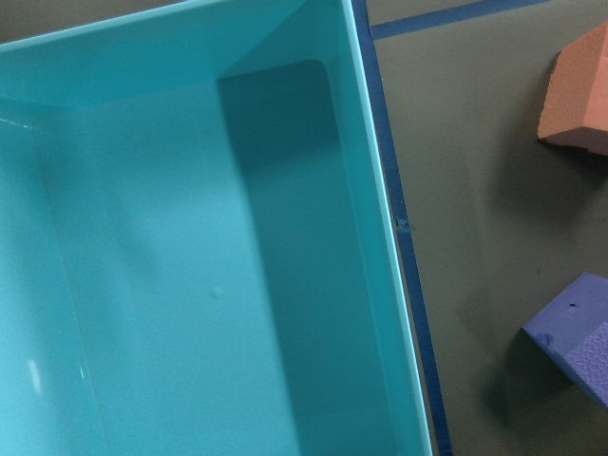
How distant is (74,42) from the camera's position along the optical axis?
0.222 meters

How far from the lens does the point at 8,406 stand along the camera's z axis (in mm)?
275

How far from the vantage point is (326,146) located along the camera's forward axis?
31.5 cm

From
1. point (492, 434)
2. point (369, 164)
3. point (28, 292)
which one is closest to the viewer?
point (369, 164)

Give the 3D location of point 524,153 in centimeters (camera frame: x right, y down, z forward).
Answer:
(15.5, -5.4, 31.0)

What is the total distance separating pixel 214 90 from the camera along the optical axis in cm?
31.5

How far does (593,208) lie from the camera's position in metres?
0.311

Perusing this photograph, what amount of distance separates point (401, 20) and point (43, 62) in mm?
226

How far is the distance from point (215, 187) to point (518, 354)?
25.3 cm

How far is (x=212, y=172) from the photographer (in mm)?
321

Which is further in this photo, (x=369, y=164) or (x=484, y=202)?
(x=484, y=202)

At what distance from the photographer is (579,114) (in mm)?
260

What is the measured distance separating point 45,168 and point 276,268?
18.7cm

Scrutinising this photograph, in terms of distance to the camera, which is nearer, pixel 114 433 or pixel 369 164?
pixel 369 164

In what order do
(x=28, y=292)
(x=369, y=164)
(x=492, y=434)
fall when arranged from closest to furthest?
1. (x=369, y=164)
2. (x=28, y=292)
3. (x=492, y=434)

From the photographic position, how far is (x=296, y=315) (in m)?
0.328

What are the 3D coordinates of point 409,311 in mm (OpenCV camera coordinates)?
(78, 59, 325)

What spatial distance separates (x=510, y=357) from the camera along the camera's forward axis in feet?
1.064

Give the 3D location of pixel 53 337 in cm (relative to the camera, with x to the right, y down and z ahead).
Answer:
(-18.0, 7.7, 31.7)

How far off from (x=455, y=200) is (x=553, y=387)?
0.157 m

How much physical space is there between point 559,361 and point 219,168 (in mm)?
267

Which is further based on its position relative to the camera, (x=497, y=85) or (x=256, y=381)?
(x=256, y=381)

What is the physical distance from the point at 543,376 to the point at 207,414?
253 mm
